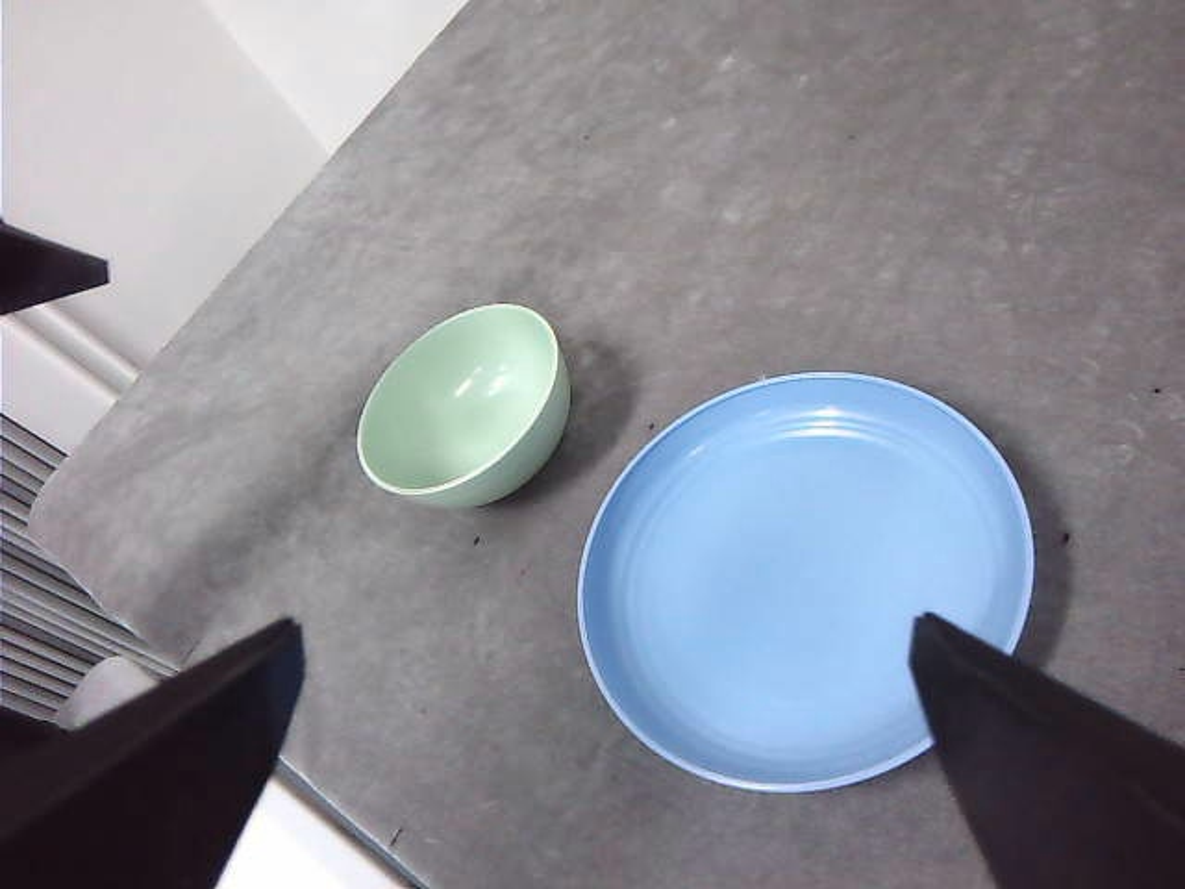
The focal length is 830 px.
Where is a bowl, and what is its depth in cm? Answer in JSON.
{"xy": [463, 408], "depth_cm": 55.1}
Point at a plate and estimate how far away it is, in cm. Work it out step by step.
Pixel: (806, 575)
Opposite edges: (652, 751), (951, 408)
Apparent span = √((951 - 652)² + (751 - 408)²) = 455 px
Physical span ≈ 19.6 cm
Distance from the camera = focal length × physical span / apparent span = 830 × 19.6 / 455 = 35.8 cm
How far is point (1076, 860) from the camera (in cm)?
8.7
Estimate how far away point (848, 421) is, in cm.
40.8
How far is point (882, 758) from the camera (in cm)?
31.1
